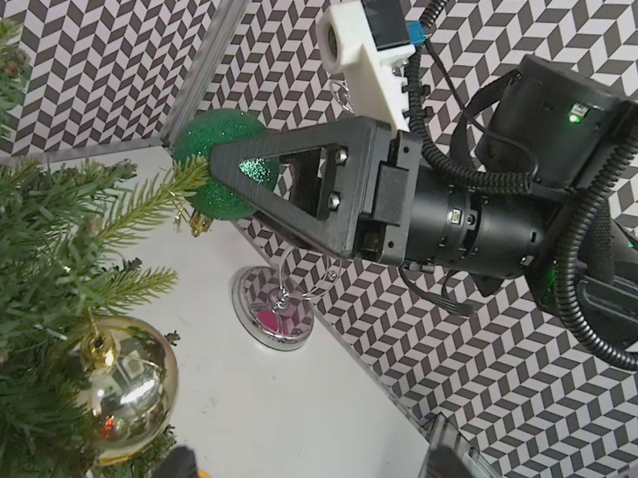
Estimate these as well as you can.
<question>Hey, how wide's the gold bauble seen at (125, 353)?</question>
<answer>Just about 3.9 centimeters.</answer>
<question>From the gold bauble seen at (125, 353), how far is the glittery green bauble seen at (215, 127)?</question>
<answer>Estimated: 10.9 centimeters.</answer>
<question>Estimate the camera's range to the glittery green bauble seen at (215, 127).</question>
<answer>I'd estimate 23.0 centimeters.</answer>
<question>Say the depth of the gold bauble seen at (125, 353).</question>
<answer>Estimated at 17.6 centimeters.</answer>
